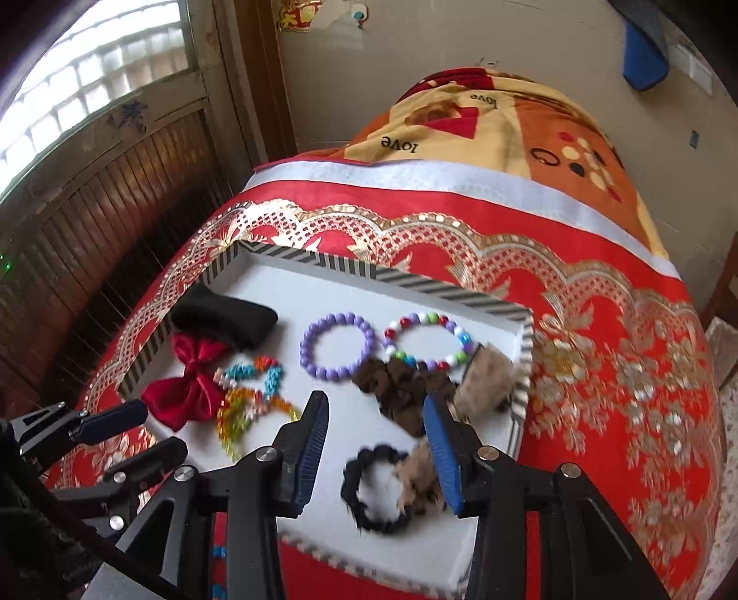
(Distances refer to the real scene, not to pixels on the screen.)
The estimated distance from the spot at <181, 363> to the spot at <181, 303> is 2.5 in.
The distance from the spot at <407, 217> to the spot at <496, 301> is 5.7 in.
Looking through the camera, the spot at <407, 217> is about 12.0 in away.
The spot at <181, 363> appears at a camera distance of 9.7 in.
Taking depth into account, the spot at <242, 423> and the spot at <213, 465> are 1.8 in apart.
